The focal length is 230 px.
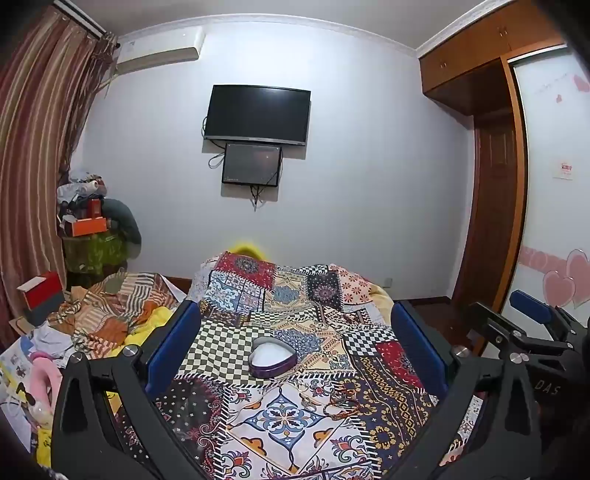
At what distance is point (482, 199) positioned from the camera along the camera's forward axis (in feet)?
5.212

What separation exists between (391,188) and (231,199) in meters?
1.254

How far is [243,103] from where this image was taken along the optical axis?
1376mm

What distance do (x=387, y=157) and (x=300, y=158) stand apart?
71.3 cm

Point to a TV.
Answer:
[256,115]

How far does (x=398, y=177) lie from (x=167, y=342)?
192.8 centimetres

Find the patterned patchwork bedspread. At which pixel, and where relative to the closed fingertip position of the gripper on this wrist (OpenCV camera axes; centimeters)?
(280, 417), offset (-2.2, 22.7, 12.4)

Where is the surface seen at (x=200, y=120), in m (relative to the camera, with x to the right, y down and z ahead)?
(-0.711, -0.876, 1.422)

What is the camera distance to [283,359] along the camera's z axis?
416 mm

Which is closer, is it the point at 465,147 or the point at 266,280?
the point at 266,280

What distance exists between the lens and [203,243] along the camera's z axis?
1.621m

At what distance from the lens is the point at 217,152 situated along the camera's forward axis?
149.6 centimetres

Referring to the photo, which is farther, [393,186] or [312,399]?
[393,186]

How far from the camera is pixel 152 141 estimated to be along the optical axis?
4.585 feet

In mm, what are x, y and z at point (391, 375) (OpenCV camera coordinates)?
(203, 293, 388)

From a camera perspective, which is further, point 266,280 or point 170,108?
point 170,108

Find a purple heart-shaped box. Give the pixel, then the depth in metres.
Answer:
[272, 357], 0.420 metres

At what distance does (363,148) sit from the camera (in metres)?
1.610

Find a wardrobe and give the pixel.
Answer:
[494, 185]

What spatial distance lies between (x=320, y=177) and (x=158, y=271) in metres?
1.504

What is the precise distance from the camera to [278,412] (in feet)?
0.877

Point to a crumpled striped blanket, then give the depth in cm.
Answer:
(114, 314), 72.0 cm
